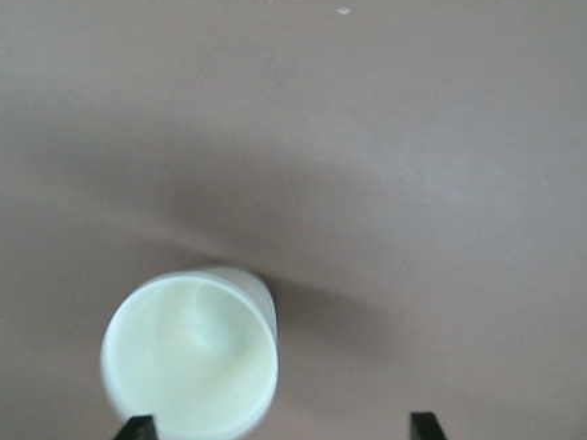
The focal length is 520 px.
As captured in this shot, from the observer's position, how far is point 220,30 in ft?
0.941

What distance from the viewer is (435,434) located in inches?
5.23

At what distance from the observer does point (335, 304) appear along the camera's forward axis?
29.2 cm

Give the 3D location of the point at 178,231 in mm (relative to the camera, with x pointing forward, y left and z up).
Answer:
(297, 65, -7)

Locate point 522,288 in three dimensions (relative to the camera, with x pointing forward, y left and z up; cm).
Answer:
(28.3, -12.9, -3.9)

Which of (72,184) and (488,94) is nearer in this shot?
(488,94)

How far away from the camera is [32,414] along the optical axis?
0.312 m

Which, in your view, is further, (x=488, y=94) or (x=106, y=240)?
(x=106, y=240)

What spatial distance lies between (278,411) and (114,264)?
0.128m

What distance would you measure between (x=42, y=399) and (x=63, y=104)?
0.174 meters

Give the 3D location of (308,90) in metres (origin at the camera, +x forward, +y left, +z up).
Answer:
(0.285, -0.009, 0.071)

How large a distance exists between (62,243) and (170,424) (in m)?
0.135

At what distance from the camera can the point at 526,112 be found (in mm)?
276

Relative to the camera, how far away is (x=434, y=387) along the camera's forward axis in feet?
0.954

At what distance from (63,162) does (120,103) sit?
0.047 metres

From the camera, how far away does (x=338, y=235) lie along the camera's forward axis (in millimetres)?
289

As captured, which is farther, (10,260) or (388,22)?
(10,260)

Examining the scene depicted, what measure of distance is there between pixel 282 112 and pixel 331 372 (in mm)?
150

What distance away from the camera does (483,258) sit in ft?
0.930

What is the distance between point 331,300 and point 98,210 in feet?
0.469

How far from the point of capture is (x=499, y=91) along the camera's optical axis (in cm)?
27.7
